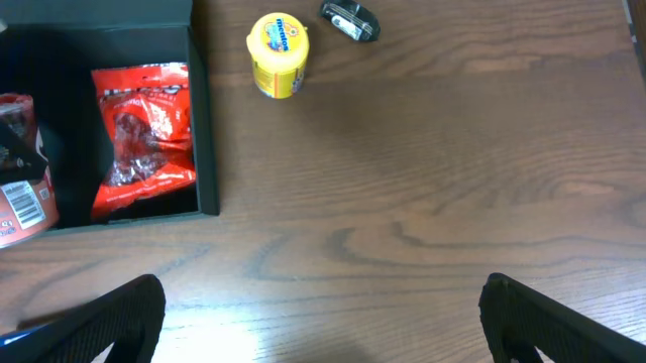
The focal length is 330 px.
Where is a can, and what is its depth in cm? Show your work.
Location: (277, 39)
Endpoints: (252, 60), (308, 49)
Size in the image = √((308 - 252)² + (60 - 49)²) = 57 px
Real size ≈ 5.4 cm
Distance from the camera = focal length × real size / size in the image = 330 × 5.4 / 57 = 31.3 cm
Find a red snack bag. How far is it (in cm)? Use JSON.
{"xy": [142, 92], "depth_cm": 32.9}
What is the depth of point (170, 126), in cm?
33.7
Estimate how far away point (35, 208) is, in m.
0.255
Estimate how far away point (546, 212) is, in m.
0.418
